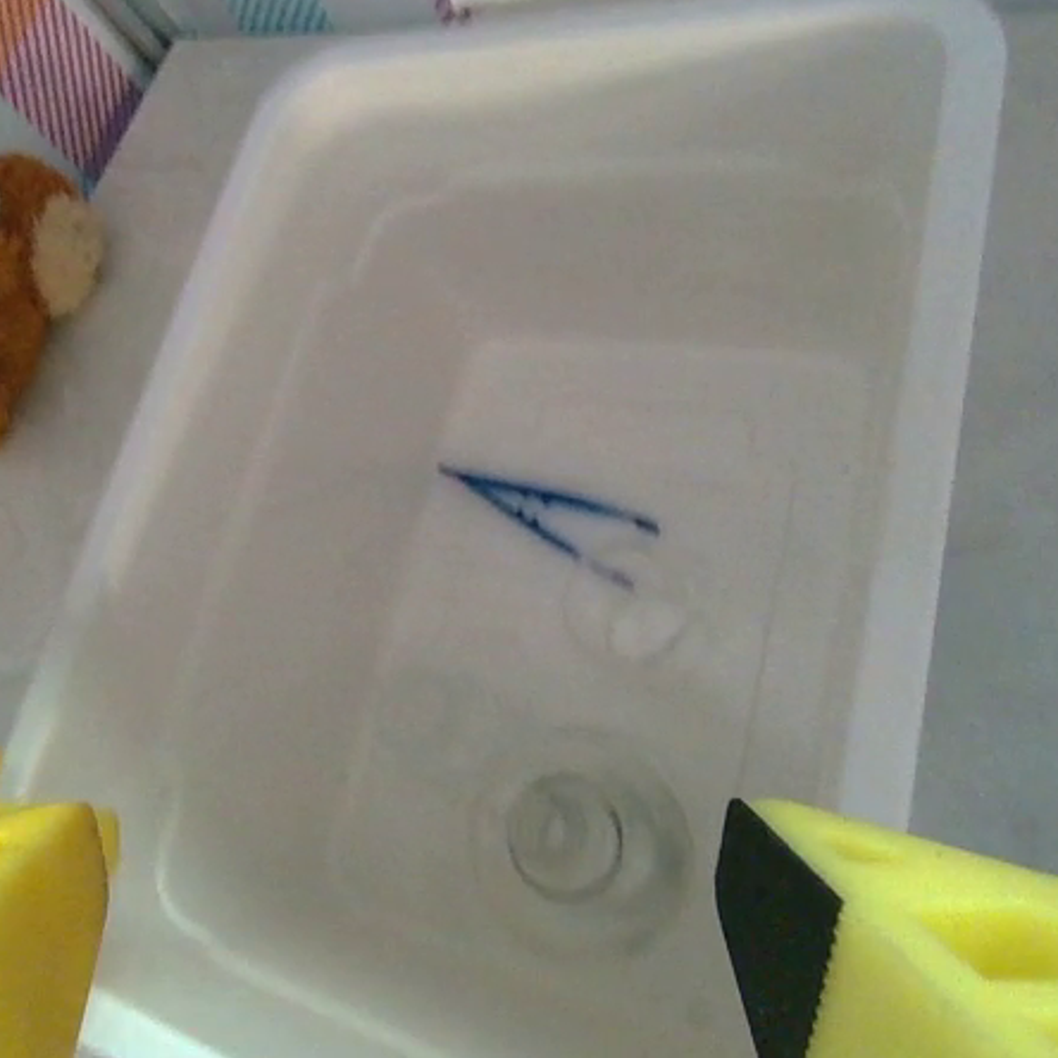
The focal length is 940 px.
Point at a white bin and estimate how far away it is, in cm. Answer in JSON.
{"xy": [642, 256], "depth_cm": 37.6}
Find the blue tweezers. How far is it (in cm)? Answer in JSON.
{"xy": [520, 503], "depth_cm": 43.0}
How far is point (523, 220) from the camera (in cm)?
37.9
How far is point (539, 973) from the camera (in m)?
0.356
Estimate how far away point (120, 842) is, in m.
0.309
